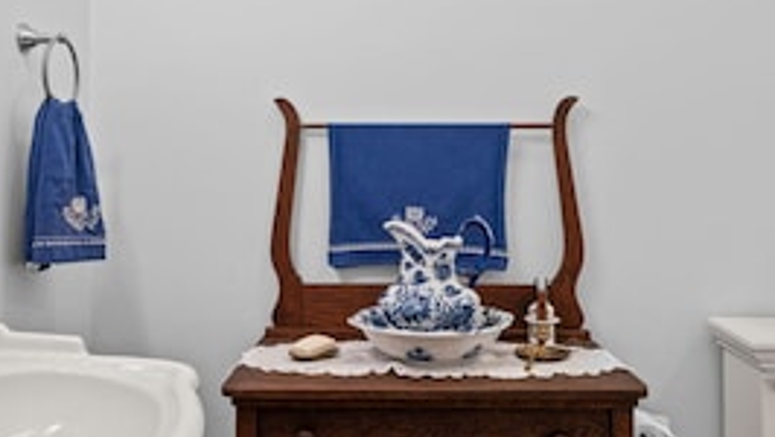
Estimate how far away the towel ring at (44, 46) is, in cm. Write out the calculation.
Edge pixels: (19, 23), (77, 101)
True size ≈ 19.6 cm
Size in the image = √((77 − 19)² + (101 − 23)²) = 97 px
Focal length ≈ 790 px
Distance = focal length × true size ÷ size in the image = 790 × 19.6 ÷ 97 = 159.6 cm
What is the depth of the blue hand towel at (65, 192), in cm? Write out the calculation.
Edge pixels: (65, 99), (65, 264)
True size ≈ 31.7 cm
Size in the image = 264 − 99 = 165 px
Distance = focal length × true size ÷ size in the image = 790 × 31.7 ÷ 165 = 151.8 cm
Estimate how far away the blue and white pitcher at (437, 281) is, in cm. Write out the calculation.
Edge pixels: (412, 220), (412, 331)
True size ≈ 21.2 cm
Size in the image = 331 − 220 = 111 px
Distance = focal length × true size ÷ size in the image = 790 × 21.2 ÷ 111 = 150.9 cm
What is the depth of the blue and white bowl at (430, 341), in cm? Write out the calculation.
Edge pixels: (349, 324), (510, 323)
True size ≈ 30.0 cm
Size in the image = √((510 − 349)² + (324 − 323)²) = 161 px
Distance = focal length × true size ÷ size in the image = 790 × 30.0 ÷ 161 = 147.2 cm
